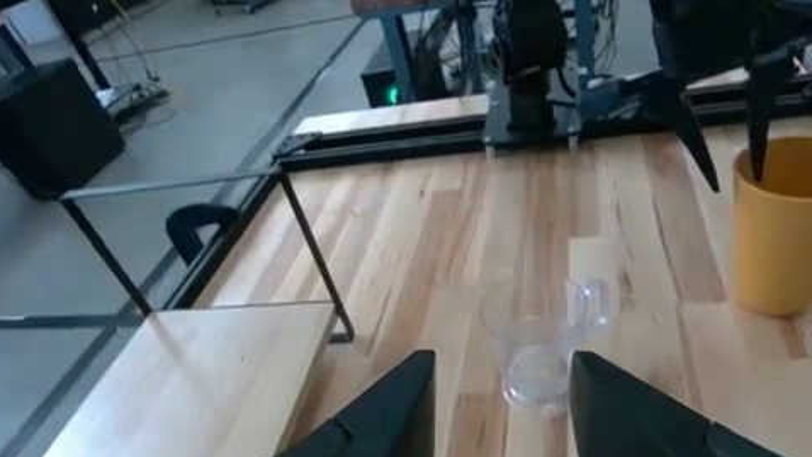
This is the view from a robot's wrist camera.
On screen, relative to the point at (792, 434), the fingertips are higher.
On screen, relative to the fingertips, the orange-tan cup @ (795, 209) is higher.
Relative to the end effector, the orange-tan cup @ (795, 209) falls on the right.
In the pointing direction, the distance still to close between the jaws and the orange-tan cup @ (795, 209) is 27 cm.
